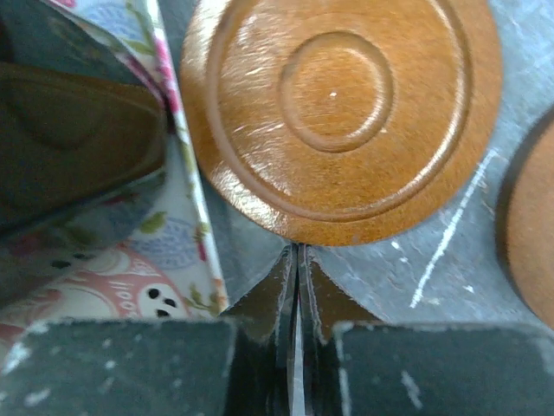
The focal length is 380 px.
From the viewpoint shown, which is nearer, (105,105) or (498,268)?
(105,105)

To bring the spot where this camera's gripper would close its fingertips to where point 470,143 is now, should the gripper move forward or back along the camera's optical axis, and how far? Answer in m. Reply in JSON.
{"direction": "back", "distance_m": 0.025}

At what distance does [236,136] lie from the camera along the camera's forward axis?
13.7 centimetres

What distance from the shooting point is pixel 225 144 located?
5.39 inches

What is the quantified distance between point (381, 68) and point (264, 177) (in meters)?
0.06

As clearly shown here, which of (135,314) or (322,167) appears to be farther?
(135,314)

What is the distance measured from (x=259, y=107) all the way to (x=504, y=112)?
0.09m

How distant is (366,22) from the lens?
12.3 cm

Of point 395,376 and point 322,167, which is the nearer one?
point 395,376

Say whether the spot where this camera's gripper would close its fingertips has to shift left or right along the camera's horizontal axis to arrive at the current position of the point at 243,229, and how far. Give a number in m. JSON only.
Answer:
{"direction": "left", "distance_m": 0.022}

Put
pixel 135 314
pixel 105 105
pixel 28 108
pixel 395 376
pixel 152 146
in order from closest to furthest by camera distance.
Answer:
pixel 395 376, pixel 28 108, pixel 105 105, pixel 152 146, pixel 135 314

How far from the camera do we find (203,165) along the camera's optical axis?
140mm

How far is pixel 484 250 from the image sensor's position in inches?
5.54

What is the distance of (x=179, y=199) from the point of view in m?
0.16

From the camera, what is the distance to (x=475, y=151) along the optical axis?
0.410ft

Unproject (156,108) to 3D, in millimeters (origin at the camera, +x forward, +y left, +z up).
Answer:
(120, 38, 31)

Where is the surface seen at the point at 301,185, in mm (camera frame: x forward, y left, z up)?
(137, -9, 8)

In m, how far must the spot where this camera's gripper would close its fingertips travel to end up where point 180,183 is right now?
0.05

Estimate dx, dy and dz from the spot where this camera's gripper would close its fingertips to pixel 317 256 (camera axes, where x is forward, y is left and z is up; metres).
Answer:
(0.003, -0.008, -0.003)

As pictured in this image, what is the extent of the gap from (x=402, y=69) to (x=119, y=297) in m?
0.15

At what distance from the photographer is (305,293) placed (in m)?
0.09

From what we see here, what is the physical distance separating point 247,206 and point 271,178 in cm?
1.4

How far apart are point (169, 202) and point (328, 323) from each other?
0.10 metres

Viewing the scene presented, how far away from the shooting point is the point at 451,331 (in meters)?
0.03

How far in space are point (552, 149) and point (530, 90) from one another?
0.02 meters

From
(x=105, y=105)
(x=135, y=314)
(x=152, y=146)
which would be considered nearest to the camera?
(x=105, y=105)

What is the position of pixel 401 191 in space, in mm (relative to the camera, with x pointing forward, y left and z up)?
(132, -45, 6)
